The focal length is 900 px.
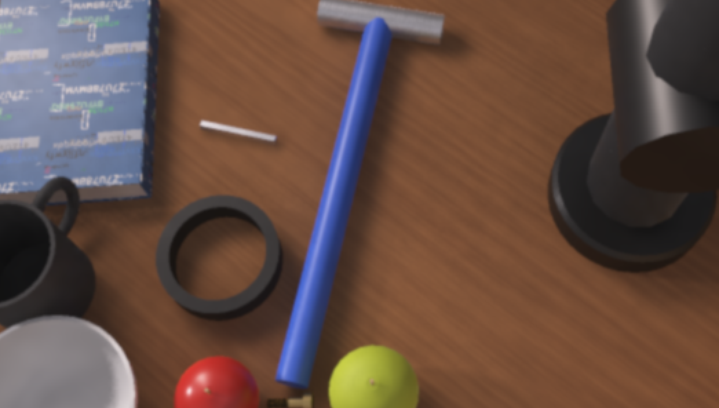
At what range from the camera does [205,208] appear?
0.718 meters

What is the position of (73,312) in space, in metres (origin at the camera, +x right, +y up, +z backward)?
(-0.219, -0.082, -0.700)

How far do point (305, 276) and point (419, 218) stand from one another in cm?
10.7

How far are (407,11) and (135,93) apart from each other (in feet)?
0.791

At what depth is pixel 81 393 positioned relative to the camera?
0.690 metres

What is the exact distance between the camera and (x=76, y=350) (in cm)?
68.8

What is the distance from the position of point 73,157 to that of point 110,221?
0.059m

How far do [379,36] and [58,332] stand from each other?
350 mm

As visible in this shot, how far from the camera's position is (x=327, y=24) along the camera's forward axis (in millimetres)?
787

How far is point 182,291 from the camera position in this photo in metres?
0.694

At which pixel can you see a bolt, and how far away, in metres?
(294, 403), 0.671 metres

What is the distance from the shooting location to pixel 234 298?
2.263 feet

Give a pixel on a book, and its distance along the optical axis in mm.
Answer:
(72, 94), 754 mm

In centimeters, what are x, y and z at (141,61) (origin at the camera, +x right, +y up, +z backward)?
(-18.5, 12.1, -76.2)

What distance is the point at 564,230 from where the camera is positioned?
2.311ft

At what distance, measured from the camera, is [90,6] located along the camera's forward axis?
78.5 cm

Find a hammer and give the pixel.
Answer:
(345, 164)
